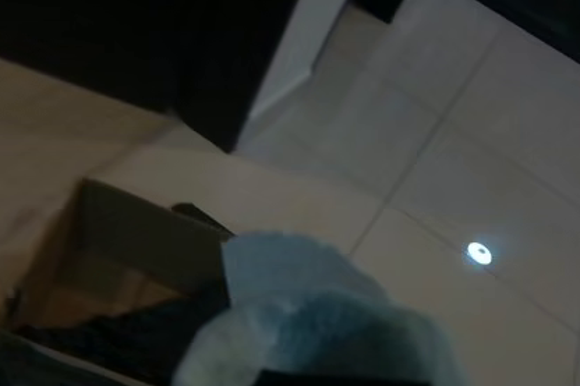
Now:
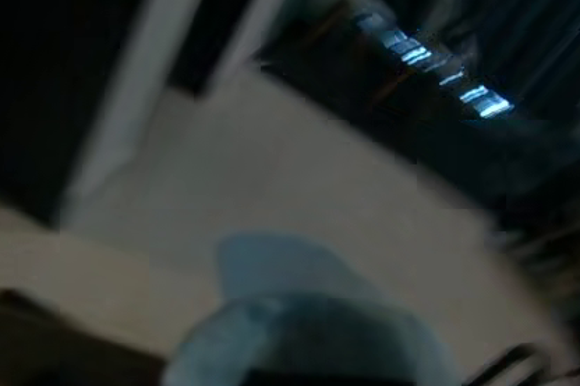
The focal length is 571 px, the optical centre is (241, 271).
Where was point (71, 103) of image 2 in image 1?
[254, 18]
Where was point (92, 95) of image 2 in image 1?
[275, 8]
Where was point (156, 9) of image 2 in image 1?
out of view
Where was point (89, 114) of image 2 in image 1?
[271, 29]
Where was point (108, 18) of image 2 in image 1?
out of view
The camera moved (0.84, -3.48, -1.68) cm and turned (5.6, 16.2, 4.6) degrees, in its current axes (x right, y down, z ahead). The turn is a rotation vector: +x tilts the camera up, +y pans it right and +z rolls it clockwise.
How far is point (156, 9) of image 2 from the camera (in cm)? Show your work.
In image 1: out of view, so can't triangulate
Estimated depth: about 94.1 cm
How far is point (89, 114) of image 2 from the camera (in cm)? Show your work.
In image 1: (271, 29)
Lens distortion: small
With the camera's turn undone = (271, 29) rotated by (-5.6, -16.2, -4.6) degrees = (92, 91)
Disparity in y = 91 - 114 = -23 px
Pixels from centre = 91 - 271 = -180 px
Depth = (focal length * move down - pixels from centre * move ahead) / disparity = (571 * (-3.48) - (-180) * (-1.68)) / (-23) = (-1987.08 - 302.4) / (-23) = -2289.48 / (-23) = 99.5 cm
